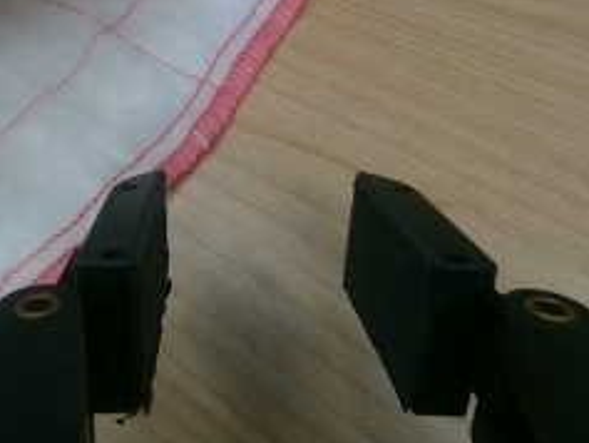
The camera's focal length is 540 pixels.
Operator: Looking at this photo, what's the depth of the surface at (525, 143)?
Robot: approximately 155mm
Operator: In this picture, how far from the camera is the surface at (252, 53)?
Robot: approximately 158mm
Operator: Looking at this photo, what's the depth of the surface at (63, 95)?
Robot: approximately 142mm
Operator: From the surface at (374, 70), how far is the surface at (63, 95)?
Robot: approximately 90mm
